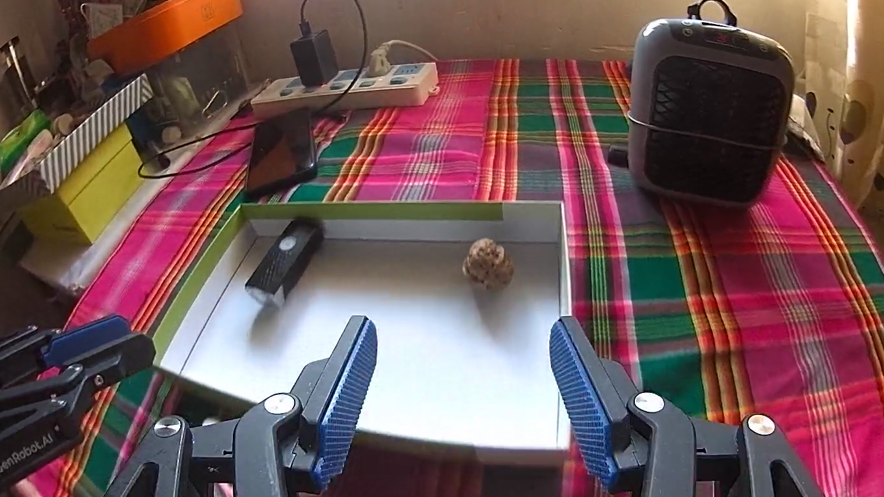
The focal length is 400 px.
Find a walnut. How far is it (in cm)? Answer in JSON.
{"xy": [489, 268], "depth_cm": 21.8}
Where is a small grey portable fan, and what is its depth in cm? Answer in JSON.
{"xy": [709, 106], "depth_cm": 21.2}
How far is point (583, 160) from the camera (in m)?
0.319
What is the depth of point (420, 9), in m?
0.519
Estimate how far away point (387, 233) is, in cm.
27.2
